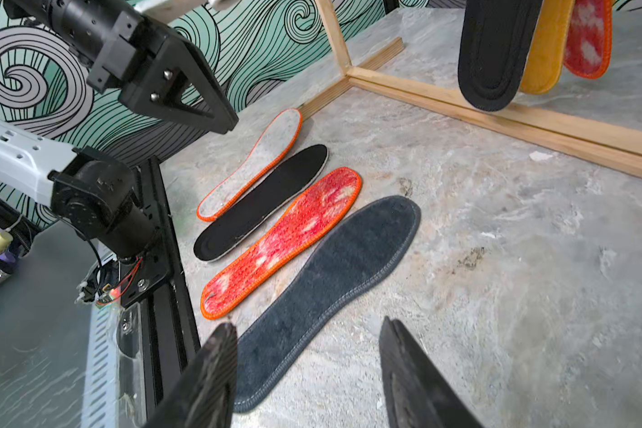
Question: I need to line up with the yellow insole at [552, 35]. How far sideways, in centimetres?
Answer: right: 23.3

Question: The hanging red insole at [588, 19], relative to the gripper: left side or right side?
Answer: right

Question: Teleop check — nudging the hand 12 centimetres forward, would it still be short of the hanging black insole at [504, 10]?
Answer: Yes.

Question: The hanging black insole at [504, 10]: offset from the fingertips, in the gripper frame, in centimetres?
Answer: right: 17.1, then up: 9.6, then forward: 23.7

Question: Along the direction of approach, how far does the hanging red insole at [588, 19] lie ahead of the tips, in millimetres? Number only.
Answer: 280

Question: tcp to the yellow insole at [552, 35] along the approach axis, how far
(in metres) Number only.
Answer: 0.256

